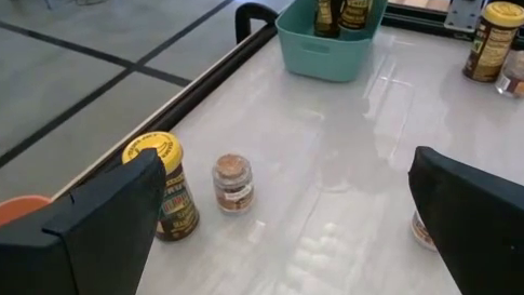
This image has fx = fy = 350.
[INFO] lateral gap from the fingertips to the yellow lid at (x=169, y=142): left 9 centimeters
[INFO] sideways move to the small jar at (x=233, y=185): left 3 centimeters
[INFO] wrist cam up-down from the gripper's centerline to the small jar at (x=233, y=185): down 14 centimeters
[INFO] fingers to the small jar at (x=233, y=185) forward along the gripper's pointing direction: 20 centimeters
